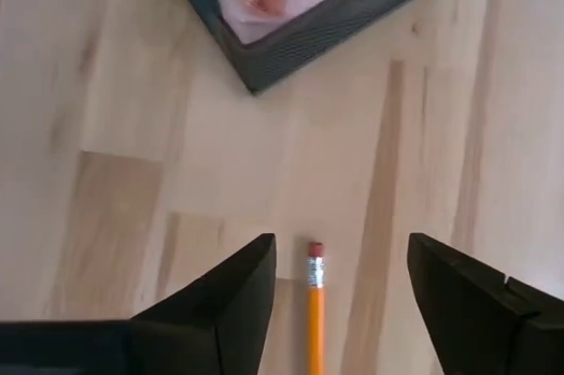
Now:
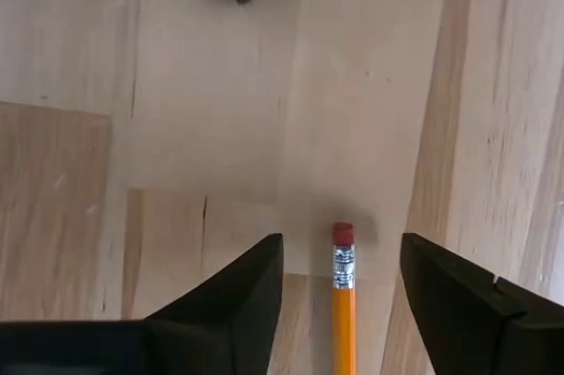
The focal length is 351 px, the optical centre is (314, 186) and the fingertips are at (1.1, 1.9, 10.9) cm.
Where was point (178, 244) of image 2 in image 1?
[199, 255]
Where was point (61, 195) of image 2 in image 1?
[122, 216]
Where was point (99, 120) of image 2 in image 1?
[155, 165]
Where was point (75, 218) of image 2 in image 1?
[130, 233]
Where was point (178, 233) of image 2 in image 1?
[200, 246]
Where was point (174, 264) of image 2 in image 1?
[195, 269]
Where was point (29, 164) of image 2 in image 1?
[104, 194]
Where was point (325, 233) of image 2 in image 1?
[302, 249]
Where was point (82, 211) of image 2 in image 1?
[135, 228]
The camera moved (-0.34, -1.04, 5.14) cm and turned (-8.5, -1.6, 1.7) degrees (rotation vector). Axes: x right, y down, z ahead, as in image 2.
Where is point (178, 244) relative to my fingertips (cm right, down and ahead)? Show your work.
In image 1: (199, 255)
Lens distortion: small
Without the rotation = (199, 255) rotated by (8.5, 1.6, -1.7) degrees = (213, 205)
Shift in y = 205 - 244 = -39 px
Pixels from centre = 205 - 186 = 19 px
Depth = (focal length * move down - pixels from centre * move ahead) / shift = (351 * (-1.04) - 19 * 5.14) / (-39) = (-365.04 - 97.66) / (-39) = -462.7 / (-39) = 11.9 cm
Right of the camera = (x - centre x) * depth / focal length = (178 - 314) * 11.9 / 351 = -4.6 cm
Down from the camera = (y - centre y) * depth / focal length = (244 - 186) * 11.9 / 351 = 2.0 cm
Offset = (right, down, depth) - fingertips = (-4.6, 2.0, 11.9) - (1.1, 1.9, 10.9) = (-5.7, 0.1, 1.0) cm
Would the fingertips close on that exact spot? no
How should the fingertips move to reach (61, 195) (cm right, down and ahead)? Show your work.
In image 1: (122, 216)
Lens distortion: small
Without the rotation = (122, 216) rotated by (8.5, 1.6, -1.7) degrees = (135, 169)
Shift in x = 135 - 61 = 74 px
Pixels from centre = 135 - 314 = -179 px
Depth = (focal length * move right - pixels from centre * move ahead) / shift = (351 * (-0.34) - (-179) * 5.14) / 74 = (-119.34 - (-920.06)) / 74 = 800.72 / 74 = 10.8 cm
Right of the camera = (x - centre x) * depth / focal length = (61 - 314) * 10.8 / 351 = -7.8 cm
Down from the camera = (y - centre y) * depth / focal length = (195 - 186) * 10.8 / 351 = 0.3 cm
Offset = (right, down, depth) - fingertips = (-7.8, 0.3, 10.8) - (1.1, 1.9, 10.9) = (-8.9, -1.6, -0.1) cm
Would the fingertips close on that exact spot? no
